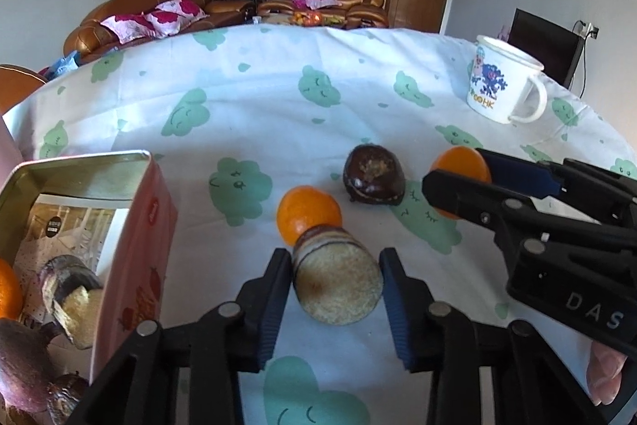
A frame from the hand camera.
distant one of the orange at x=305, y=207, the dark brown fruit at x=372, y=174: The dark brown fruit
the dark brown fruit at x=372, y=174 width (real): 0.04 m
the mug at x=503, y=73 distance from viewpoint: 0.28 m
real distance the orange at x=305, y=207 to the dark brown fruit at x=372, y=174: 0.06 m
